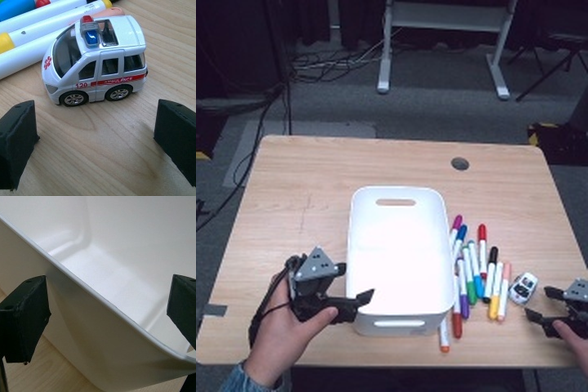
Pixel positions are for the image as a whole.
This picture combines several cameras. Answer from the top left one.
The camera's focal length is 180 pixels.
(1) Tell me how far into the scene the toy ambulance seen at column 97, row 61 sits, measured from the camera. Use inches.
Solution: 3 inches
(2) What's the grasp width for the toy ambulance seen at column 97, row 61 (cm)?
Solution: 5 centimetres
